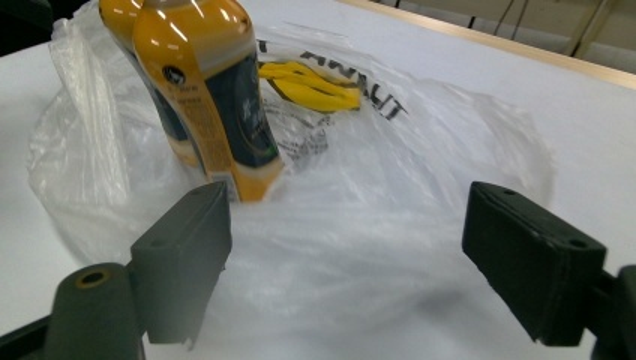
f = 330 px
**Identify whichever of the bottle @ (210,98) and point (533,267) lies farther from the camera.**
The bottle @ (210,98).

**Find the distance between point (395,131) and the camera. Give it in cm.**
Roughly 25.8 centimeters.

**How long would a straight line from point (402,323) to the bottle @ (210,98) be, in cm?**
Roughly 16.0 centimeters.

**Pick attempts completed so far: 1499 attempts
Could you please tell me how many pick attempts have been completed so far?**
So far, 1499 pick attempts have been completed.

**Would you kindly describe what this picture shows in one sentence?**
Two dark gripper fingers are open in front of a crumpled translucent plastic bag on a white surface, with orange bottles and a yellow item on it.

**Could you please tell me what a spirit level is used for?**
A spirit level is used to check whether a surface is perfectly horizontal or vertical.

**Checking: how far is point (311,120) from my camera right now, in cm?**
Roughly 26.9 centimeters.

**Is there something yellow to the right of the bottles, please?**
Yes, there is a yellow item to the right of the bottles.

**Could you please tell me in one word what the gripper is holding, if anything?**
Nothing

